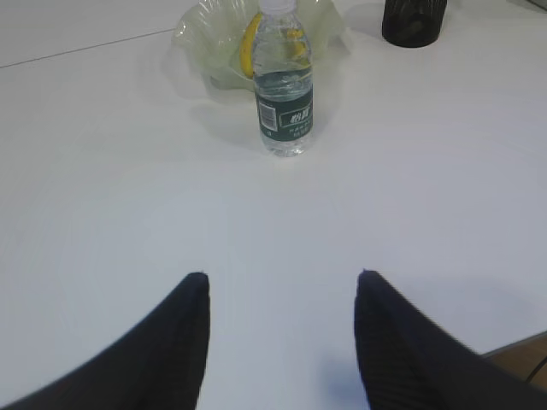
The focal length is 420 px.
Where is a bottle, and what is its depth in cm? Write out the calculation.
Pixel: (282, 51)
Edge pixels: (254, 79), (311, 76)
Apparent span = sqrt((311 - 254)**2 + (79 - 76)**2) = 57 px
Physical span ~ 5.5 cm
Distance from the camera = focal length * physical span / apparent span = 420 * 5.5 / 57 = 40.5 cm
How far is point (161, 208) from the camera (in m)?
0.436
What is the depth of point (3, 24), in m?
0.711
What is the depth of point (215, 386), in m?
0.322
